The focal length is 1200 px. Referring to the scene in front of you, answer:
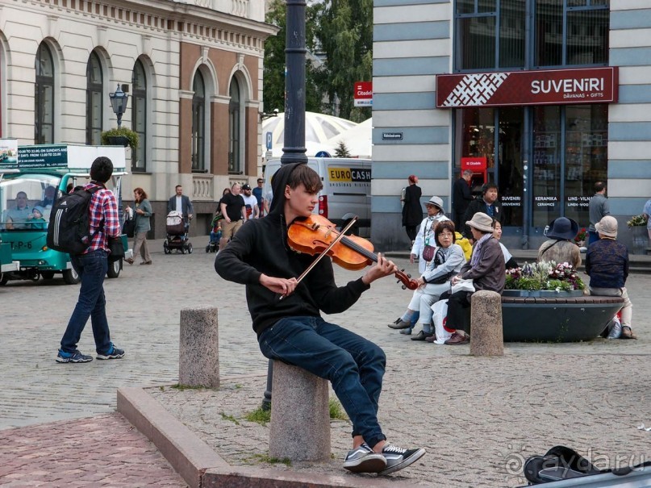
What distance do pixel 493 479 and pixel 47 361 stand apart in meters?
6.08

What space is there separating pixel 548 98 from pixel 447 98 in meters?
2.29

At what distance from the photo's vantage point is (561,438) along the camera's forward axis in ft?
23.7

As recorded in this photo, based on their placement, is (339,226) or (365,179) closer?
(339,226)

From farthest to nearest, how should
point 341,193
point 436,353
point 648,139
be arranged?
point 341,193 → point 648,139 → point 436,353

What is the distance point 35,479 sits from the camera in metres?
6.56

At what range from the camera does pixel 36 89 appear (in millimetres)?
31984

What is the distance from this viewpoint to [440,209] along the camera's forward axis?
50.1ft

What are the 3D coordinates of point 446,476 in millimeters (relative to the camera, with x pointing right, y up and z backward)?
(624, -1198, -6203)

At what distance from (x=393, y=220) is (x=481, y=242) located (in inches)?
574

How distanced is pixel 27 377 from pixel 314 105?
5277 cm

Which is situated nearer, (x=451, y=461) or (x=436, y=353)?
(x=451, y=461)

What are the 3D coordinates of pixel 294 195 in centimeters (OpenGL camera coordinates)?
(-17, 26, -651)

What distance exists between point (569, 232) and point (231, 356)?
15.0 feet

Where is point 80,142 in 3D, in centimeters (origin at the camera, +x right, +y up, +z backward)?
(-682, 283, -3347)

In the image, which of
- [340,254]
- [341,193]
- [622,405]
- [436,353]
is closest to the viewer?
[340,254]

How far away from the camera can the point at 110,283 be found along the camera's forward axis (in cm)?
2058

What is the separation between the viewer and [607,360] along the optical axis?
36.0ft

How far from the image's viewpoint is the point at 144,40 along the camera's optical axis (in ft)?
117

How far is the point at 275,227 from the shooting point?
660cm

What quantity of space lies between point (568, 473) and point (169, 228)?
79.1 ft

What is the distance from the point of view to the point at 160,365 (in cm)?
1088
